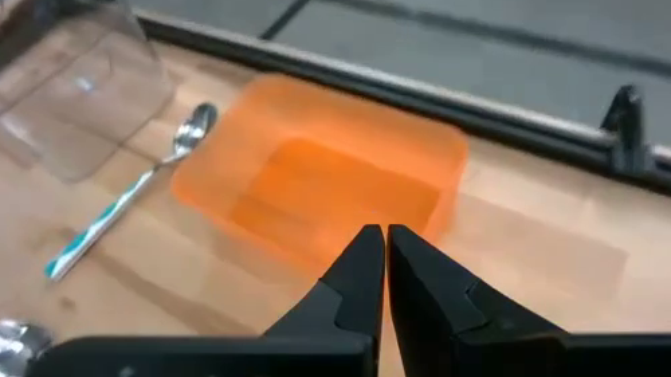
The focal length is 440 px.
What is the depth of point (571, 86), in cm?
144.1
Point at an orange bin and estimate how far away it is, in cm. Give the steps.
Pixel: (328, 183)
Opposite edges: (202, 145), (450, 222)
Span in the image = √((450 − 202)² + (222 − 145)²) = 260 px
Actual span ≈ 21.1 cm
Distance = focal length × actual span / span in the image = 440 × 21.1 / 260 = 35.7 cm
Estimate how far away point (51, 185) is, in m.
0.43
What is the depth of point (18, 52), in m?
0.58
